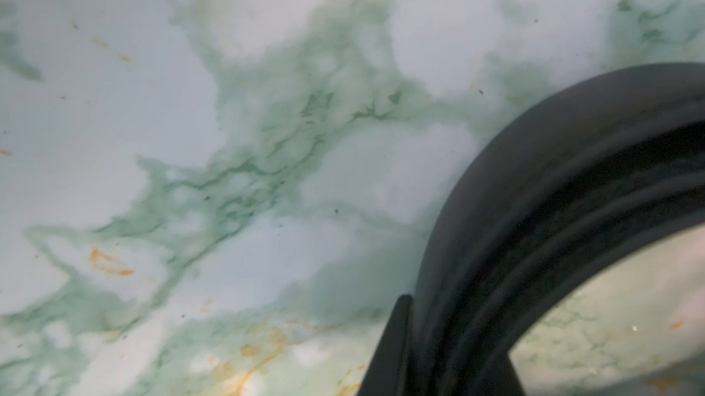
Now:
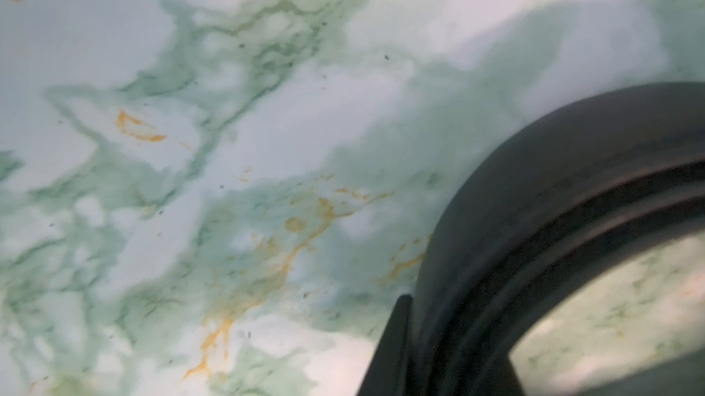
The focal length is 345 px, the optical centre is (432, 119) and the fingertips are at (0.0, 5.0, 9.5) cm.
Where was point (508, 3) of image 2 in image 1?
[442, 170]
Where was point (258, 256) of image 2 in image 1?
[214, 377]
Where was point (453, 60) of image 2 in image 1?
[395, 215]
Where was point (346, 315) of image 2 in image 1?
out of view
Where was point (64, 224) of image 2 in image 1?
[31, 346]
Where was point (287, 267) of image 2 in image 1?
[241, 388]
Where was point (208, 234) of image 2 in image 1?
[168, 357]
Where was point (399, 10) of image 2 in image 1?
[348, 173]
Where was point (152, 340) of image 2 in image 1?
out of view
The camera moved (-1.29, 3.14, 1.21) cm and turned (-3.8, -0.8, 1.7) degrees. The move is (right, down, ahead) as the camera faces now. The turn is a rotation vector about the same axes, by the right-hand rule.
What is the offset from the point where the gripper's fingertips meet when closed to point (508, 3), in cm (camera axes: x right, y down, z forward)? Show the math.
Same point in image 1: (442, 170)
Lens distortion: small
Without the rotation = (442, 170) rotated by (3.8, 0.8, -1.7) degrees = (448, 146)
Parallax in y = 146 - 3 = 143 px
Pixels from centre = 146 - 119 = 27 px
Depth = (focal length * move down - pixels from centre * move ahead) / parallax = (345 * 3.14 - 27 * 1.21) / 143 = (1083.3 - 32.67) / 143 = 1050.63 / 143 = 7.3 cm
Right of the camera ≈ 1.6 cm
Down from the camera ≈ -2.3 cm
Offset = (right, down, depth) - fingertips = (1.6, -2.3, 7.3) - (0.0, 5.0, 9.5) = (1.6, -7.3, -2.2) cm
Would the fingertips close on that exact spot? no
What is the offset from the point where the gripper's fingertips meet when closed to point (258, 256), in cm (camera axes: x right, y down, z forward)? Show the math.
Same point in image 1: (214, 377)
Lens distortion: small
Without the rotation = (214, 377) rotated by (3.8, 0.8, -1.7) degrees = (237, 347)
Parallax in y = 347 - 256 = 91 px
Pixels from centre = 347 - 119 = 228 px
Depth = (focal length * move down - pixels from centre * move ahead) / parallax = (345 * 3.14 - 228 * 1.21) / 91 = (1083.3 - 275.88) / 91 = 807.42 / 91 = 8.9 cm
Right of the camera ≈ -4.5 cm
Down from the camera ≈ 3.3 cm
Offset = (right, down, depth) - fingertips = (-4.5, 3.3, 8.9) - (0.0, 5.0, 9.5) = (-4.5, -1.7, -0.6) cm
Would the fingertips close on that exact spot? no
